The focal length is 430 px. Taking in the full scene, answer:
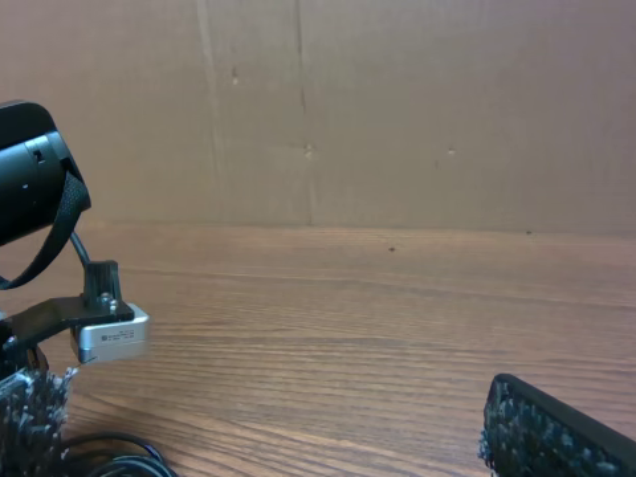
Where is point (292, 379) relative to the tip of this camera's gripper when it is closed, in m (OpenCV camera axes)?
(-0.013, 0.085, 0.269)

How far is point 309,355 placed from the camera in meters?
0.391

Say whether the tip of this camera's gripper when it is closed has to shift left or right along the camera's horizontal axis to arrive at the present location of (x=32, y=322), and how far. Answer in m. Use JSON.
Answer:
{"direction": "left", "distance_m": 0.158}

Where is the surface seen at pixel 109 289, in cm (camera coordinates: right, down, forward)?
(-13.4, 3.3, 26.4)

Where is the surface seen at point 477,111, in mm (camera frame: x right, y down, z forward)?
(197, -157, 551)

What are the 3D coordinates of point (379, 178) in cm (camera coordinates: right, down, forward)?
(8.5, -8.4, 61.1)

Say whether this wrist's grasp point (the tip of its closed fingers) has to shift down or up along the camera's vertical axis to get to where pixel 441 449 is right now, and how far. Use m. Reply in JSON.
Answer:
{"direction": "down", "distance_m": 0.108}

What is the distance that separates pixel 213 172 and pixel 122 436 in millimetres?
434

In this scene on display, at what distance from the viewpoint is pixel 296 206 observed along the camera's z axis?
0.656m

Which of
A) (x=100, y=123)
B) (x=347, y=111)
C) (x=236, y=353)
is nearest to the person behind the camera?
(x=236, y=353)

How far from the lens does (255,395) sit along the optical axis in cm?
34.9

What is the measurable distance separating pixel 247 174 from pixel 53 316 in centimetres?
44.0

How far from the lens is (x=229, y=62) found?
1.942 ft

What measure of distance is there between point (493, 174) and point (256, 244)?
12.97 inches

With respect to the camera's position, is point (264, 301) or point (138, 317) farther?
point (264, 301)

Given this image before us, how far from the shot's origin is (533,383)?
1.145ft

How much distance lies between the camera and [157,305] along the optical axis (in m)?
0.482

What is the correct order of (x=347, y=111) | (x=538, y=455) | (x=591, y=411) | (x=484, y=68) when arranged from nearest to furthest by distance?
(x=538, y=455) < (x=591, y=411) < (x=484, y=68) < (x=347, y=111)

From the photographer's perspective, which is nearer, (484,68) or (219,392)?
(219,392)

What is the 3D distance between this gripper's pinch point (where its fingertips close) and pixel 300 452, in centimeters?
23.4

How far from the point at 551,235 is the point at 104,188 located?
2.283ft

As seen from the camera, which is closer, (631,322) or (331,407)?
(331,407)

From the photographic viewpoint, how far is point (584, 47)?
1.646 feet

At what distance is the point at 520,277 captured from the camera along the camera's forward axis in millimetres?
493

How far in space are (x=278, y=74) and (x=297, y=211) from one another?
19.8 cm

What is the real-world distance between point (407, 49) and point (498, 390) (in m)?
0.524

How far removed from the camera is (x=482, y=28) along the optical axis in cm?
51.5
